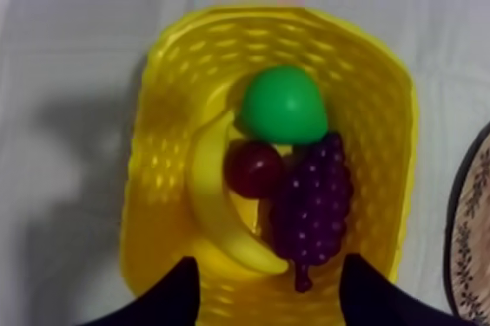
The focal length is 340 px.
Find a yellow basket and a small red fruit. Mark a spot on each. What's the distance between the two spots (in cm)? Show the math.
Yellow basket: pixel (167, 105), depth ~ 25.4 cm
Small red fruit: pixel (254, 169), depth ~ 29.3 cm
Difference in the image plane ~ 8.4 cm
Depth difference = 29.3 - 25.4 = 3.9 cm
Straight-line distance = sqrt(difference in the image plane**2 + depth difference**2) = sqrt(8.4**2 + 3.9**2) = 9.3 cm
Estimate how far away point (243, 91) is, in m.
0.31
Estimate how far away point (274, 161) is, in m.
0.30
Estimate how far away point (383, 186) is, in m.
0.25
